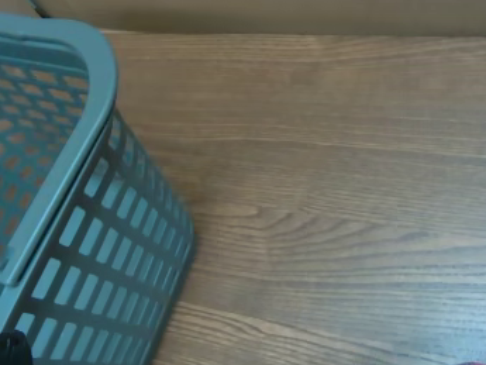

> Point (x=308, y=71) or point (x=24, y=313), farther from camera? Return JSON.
{"value": "point (x=308, y=71)"}
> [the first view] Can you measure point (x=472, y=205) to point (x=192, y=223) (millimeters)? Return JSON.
{"value_mm": 296}
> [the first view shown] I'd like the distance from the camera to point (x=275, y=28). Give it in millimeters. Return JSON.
{"value_mm": 652}
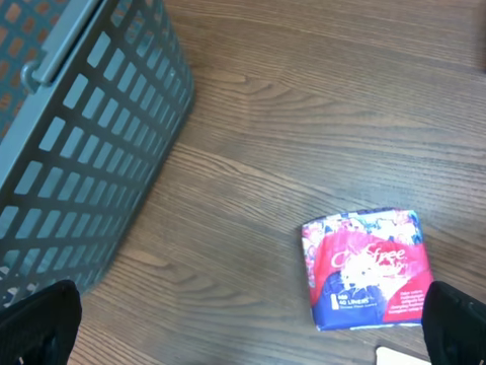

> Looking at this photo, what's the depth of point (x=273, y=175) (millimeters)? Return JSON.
{"value_mm": 448}
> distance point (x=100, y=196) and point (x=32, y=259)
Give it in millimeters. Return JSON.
{"value_mm": 84}
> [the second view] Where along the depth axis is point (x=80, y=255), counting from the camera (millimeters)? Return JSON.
{"value_mm": 359}
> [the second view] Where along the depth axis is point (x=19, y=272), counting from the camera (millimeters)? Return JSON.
{"value_mm": 278}
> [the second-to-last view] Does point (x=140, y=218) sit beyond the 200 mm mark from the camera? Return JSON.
{"value": true}
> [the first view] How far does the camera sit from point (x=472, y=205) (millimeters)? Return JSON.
{"value_mm": 463}
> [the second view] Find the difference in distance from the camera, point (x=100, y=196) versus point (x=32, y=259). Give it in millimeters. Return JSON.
{"value_mm": 53}
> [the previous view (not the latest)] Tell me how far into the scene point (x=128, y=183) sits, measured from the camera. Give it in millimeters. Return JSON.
{"value_mm": 355}
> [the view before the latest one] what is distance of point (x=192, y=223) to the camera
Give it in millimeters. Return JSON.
{"value_mm": 499}
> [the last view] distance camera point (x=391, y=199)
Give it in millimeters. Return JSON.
{"value_mm": 414}
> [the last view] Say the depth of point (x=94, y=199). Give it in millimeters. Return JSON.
{"value_mm": 331}
